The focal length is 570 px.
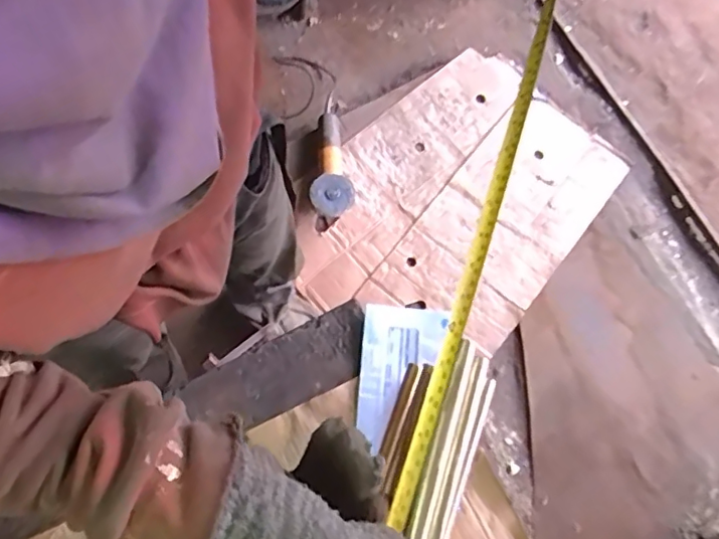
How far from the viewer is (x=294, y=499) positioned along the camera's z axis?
331 mm

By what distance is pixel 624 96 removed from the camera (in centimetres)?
148.5

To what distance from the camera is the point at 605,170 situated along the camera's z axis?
4.552 feet

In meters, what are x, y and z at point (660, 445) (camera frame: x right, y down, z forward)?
(0.615, 0.363, 1.251)

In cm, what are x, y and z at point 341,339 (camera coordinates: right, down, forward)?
(-2.1, 7.5, 61.4)

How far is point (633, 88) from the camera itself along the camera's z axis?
1.47 metres

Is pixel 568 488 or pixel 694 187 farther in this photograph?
pixel 694 187

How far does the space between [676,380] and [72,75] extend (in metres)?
1.38

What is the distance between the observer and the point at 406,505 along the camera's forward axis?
0.38 m

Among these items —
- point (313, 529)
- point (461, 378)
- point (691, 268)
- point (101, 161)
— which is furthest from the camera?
point (691, 268)

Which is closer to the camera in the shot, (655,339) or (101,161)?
(101,161)

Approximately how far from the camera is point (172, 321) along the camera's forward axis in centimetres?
120.1

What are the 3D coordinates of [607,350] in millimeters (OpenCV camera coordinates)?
(527, 172, 1283)

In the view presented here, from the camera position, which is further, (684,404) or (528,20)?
(528,20)

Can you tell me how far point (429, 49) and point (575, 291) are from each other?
2.255ft

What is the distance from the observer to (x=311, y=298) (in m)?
1.30

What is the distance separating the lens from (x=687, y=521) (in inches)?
47.21

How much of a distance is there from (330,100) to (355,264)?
40.5cm

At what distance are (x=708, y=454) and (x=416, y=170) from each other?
84.2 centimetres

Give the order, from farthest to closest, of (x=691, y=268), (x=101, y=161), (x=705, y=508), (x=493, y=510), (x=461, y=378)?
(x=691, y=268), (x=705, y=508), (x=493, y=510), (x=461, y=378), (x=101, y=161)

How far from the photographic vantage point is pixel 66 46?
154 millimetres

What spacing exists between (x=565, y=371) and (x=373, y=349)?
2.650 ft

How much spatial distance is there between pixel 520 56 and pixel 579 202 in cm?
39.6
